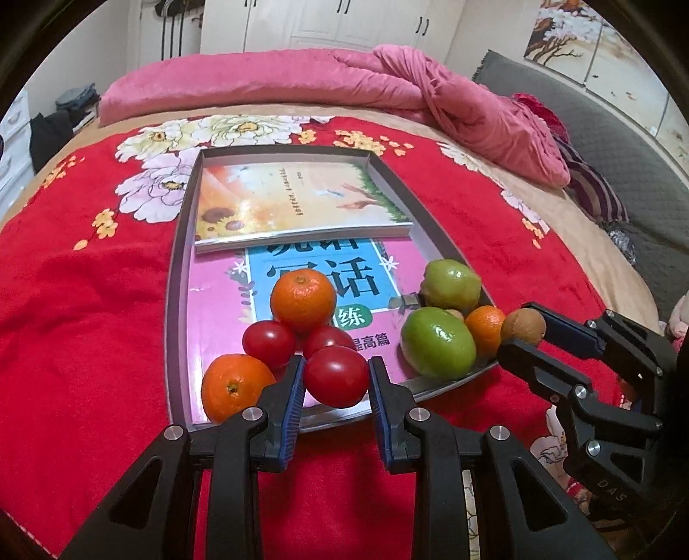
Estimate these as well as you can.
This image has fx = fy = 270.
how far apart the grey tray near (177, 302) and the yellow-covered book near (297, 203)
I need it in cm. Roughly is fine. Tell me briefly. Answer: 15 centimetres or so.
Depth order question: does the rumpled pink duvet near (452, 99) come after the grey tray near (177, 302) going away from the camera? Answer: yes
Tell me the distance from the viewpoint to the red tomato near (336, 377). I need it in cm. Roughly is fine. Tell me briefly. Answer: It's about 10 centimetres away.
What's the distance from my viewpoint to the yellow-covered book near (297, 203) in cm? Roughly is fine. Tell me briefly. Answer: The depth is 24 centimetres.
